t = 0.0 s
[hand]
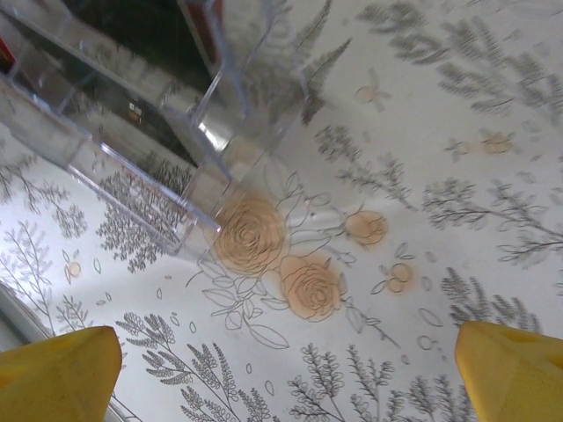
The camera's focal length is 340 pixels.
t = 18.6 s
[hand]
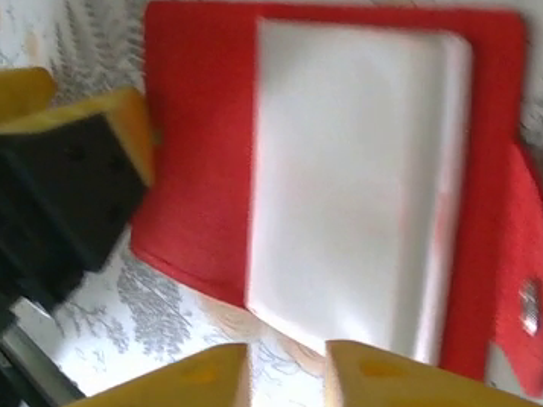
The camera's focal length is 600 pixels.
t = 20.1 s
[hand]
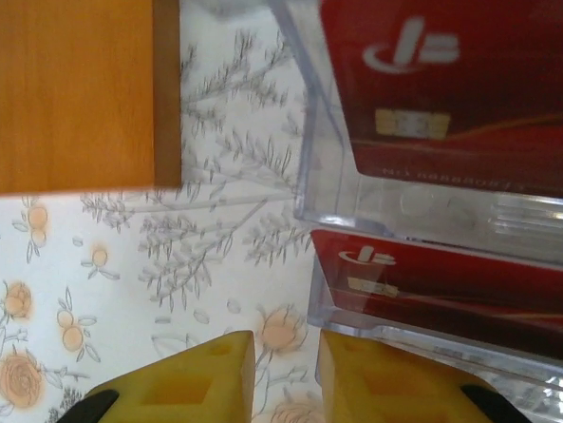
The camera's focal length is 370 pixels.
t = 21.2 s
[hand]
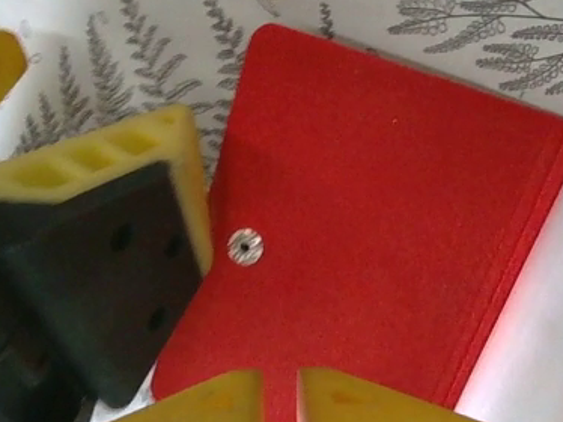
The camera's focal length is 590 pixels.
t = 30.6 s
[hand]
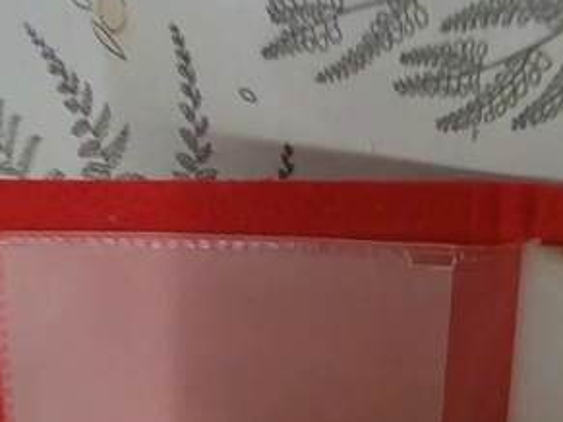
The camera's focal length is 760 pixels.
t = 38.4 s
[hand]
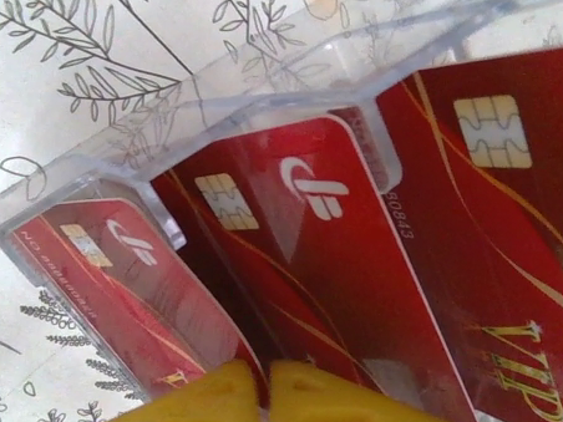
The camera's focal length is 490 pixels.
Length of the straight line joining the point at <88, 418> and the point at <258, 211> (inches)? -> 3.6 inches
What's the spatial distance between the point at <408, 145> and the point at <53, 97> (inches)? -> 3.1 inches
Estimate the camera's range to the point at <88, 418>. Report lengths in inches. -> 5.1 inches
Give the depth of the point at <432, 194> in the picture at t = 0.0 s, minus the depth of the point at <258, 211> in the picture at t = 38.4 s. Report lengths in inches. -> 3.3 inches
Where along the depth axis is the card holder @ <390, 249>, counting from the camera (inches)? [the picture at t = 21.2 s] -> 5.5 inches
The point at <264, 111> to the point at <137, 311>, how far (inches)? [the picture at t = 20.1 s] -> 4.0 inches
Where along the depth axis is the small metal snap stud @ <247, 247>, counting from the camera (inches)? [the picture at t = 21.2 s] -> 6.1 inches
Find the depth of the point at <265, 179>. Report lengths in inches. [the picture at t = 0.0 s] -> 6.8 inches
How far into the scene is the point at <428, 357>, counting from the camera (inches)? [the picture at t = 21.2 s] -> 5.5 inches
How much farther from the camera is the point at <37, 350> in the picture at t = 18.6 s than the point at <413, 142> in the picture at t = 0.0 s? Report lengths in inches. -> 9.3 inches
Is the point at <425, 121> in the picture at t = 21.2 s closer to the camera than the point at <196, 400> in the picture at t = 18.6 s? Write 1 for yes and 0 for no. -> 0
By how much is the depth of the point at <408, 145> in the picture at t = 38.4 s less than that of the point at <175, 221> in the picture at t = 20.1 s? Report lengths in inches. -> 3.1 inches
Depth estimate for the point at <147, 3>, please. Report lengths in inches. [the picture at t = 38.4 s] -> 4.3 inches
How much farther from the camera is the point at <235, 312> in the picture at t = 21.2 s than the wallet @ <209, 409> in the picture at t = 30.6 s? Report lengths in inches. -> 2.1 inches
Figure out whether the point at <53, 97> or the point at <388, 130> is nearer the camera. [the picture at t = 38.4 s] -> the point at <388, 130>
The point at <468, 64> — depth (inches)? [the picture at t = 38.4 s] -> 2.4 inches
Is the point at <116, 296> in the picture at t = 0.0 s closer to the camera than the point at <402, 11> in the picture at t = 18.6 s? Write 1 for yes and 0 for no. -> 0
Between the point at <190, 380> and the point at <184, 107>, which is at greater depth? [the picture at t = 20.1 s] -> the point at <184, 107>
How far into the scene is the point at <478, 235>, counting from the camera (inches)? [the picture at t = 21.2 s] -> 5.1 inches
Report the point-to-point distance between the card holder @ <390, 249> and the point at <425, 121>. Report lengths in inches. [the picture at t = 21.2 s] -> 1.2 inches
